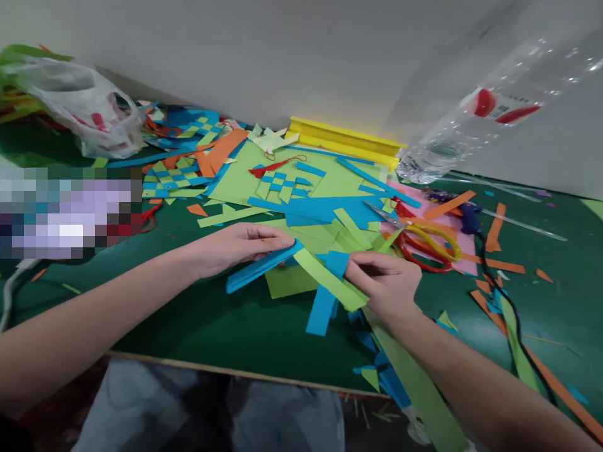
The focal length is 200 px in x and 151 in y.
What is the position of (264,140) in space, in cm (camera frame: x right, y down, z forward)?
(-8.0, -24.4, 42.1)

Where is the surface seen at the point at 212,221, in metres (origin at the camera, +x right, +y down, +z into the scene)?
(-0.137, -0.009, 0.295)

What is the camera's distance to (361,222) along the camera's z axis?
34.9 centimetres

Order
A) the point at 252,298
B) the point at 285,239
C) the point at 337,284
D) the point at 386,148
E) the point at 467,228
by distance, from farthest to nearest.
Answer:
the point at 386,148, the point at 467,228, the point at 252,298, the point at 285,239, the point at 337,284

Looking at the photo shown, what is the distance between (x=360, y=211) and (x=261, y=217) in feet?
0.58

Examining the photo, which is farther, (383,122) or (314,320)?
(383,122)

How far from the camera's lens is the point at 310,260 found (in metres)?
0.19

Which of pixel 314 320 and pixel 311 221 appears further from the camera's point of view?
pixel 311 221

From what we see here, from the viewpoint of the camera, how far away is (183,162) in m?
0.35

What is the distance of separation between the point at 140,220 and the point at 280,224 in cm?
20.6

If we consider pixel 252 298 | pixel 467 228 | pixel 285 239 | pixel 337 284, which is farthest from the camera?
pixel 467 228

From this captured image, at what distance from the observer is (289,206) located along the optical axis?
33.9 cm

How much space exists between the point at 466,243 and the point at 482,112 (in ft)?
0.90

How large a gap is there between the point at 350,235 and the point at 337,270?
0.15m

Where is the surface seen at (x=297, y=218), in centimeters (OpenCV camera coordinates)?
(-0.7, -1.5, 32.5)

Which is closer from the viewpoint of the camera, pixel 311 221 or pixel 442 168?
pixel 311 221

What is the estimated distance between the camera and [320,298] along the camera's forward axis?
19.2 cm

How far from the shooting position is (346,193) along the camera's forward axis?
1.270 feet

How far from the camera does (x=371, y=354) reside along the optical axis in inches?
9.15

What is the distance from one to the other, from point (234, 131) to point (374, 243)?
16.60 inches

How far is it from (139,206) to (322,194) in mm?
299

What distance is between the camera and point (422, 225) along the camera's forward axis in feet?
1.22

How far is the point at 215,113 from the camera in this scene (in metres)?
0.43
